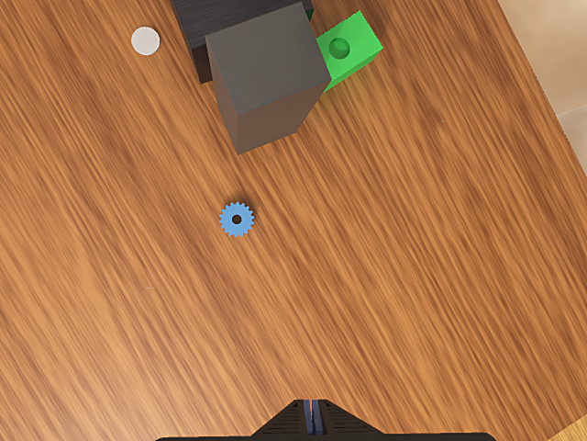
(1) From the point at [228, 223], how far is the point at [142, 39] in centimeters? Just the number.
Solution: 15.4
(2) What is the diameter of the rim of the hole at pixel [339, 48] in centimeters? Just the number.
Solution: 1.6
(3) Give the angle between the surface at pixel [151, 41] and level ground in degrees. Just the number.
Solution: 0
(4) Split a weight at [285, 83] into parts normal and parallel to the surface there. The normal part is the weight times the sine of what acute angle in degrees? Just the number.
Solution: 90
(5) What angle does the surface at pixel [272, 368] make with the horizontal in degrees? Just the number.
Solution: 0
